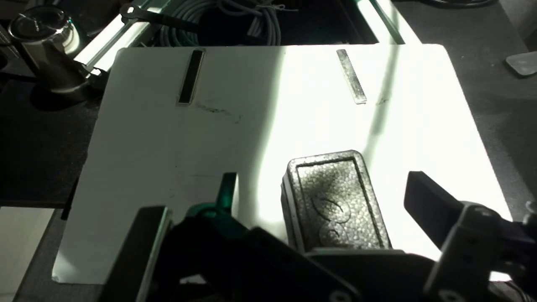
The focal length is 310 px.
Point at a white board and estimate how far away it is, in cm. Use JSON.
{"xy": [147, 138], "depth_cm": 23.9}
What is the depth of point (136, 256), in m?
0.09
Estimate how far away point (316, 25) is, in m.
0.37
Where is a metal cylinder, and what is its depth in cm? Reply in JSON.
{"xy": [50, 50], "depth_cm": 28.0}
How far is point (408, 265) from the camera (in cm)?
9.1
